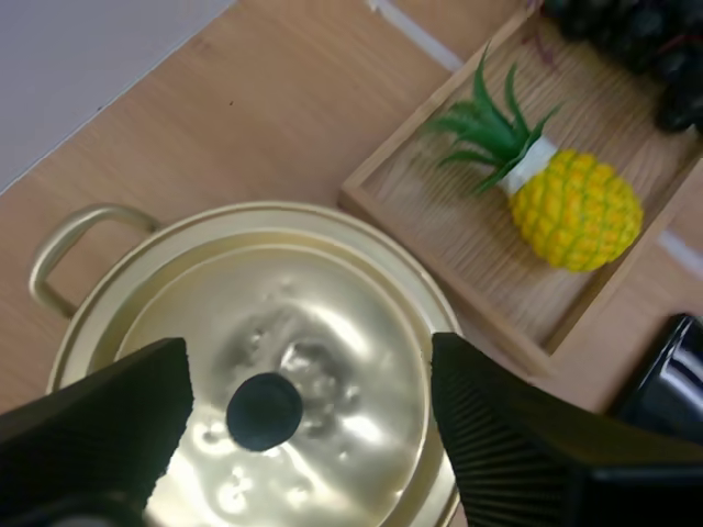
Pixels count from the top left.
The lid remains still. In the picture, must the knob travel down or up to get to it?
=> up
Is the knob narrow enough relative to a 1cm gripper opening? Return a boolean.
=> False
